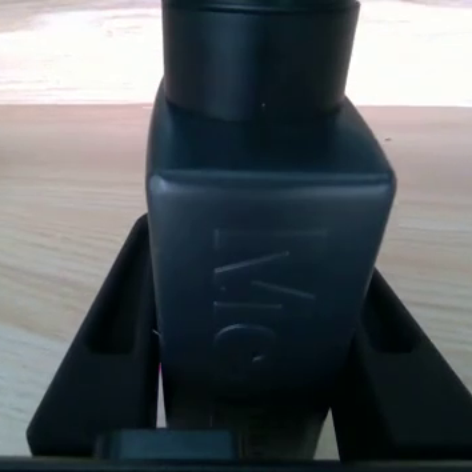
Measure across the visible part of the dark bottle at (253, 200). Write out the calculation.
Actual span ≈ 3.4 cm
Edges: (148, 200), (392, 200)
Span in the image = 392 - 148 = 244 px
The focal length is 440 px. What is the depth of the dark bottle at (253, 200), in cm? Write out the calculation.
Distance = focal length * actual span / span in the image = 440 * 3.4 / 244 = 6.1 cm
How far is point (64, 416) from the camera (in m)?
0.066
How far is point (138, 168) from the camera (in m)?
0.312
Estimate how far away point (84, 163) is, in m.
0.330
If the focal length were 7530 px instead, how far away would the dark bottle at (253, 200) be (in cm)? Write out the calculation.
Distance = focal length * actual span / span in the image = 7530 * 3.4 / 244 = 104.9 cm
